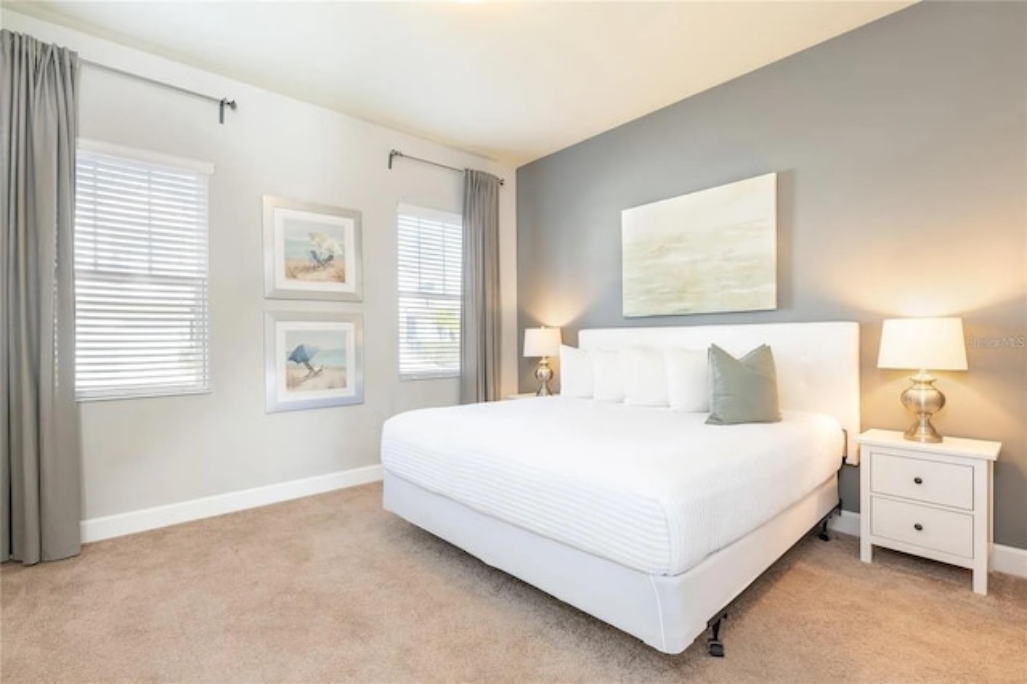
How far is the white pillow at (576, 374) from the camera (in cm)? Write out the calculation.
Edge pixels: (576, 348), (576, 397)
True size: about 36.6 cm
Size in pixels = 397 - 348 = 49 px
Focal length: about 490 px
Distance from the camera = focal length * true size / size in pixels = 490 * 36.6 / 49 = 366.0 cm
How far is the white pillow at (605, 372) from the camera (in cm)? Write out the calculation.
Edge pixels: (606, 350), (609, 402)
True size: about 36.2 cm
Size in pixels = sqrt((609 - 606)^2 + (402 - 350)^2) = 52 px
Distance from the camera = focal length * true size / size in pixels = 490 * 36.2 / 52 = 341.1 cm
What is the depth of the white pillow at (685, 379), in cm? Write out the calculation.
Edge pixels: (686, 349), (690, 412)
True size: about 37.3 cm
Size in pixels = sqrt((690 - 686)^2 + (412 - 349)^2) = 63 px
Distance from the camera = focal length * true size / size in pixels = 490 * 37.3 / 63 = 290.1 cm
